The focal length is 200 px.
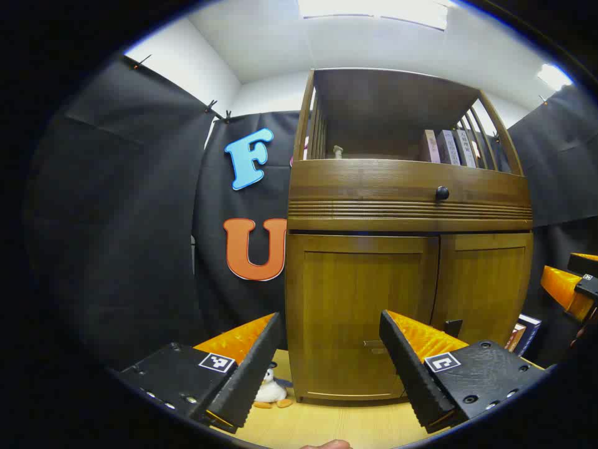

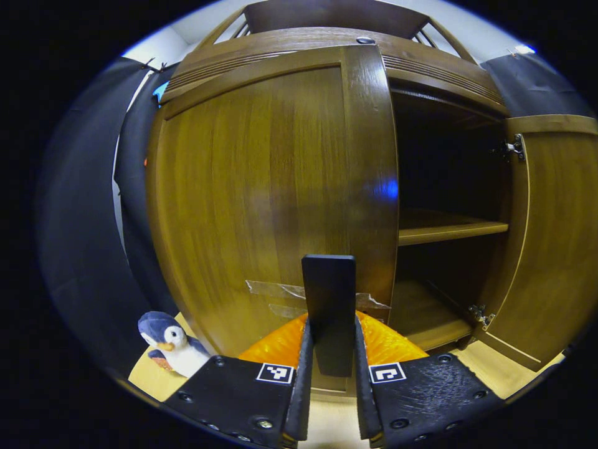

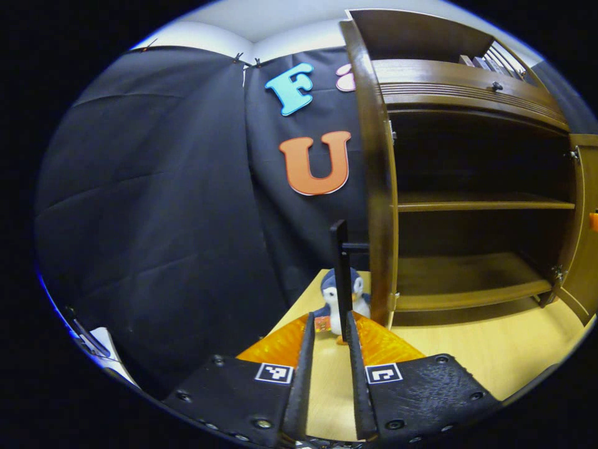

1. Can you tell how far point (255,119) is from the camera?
747 millimetres.
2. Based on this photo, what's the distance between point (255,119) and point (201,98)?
281 millimetres.
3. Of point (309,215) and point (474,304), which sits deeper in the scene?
Point (309,215).
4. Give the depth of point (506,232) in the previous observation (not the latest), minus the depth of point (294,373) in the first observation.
-118 millimetres.
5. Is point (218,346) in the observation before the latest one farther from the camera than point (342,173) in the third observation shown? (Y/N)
N.
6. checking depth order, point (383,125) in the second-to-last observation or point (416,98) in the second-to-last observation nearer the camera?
Point (383,125) in the second-to-last observation.
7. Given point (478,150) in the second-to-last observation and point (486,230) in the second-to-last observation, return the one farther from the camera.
Point (478,150) in the second-to-last observation.
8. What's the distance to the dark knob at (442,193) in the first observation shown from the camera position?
271 millimetres.
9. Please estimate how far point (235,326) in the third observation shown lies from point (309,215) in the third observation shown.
629 millimetres.
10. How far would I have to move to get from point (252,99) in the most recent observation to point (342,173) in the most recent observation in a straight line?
584 millimetres.
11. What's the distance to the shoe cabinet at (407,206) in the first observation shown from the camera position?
285 millimetres.
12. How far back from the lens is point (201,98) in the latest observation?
558 millimetres.
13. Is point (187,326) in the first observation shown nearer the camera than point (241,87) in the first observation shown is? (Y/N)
Y.
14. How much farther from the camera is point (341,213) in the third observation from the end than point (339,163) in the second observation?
165 millimetres.
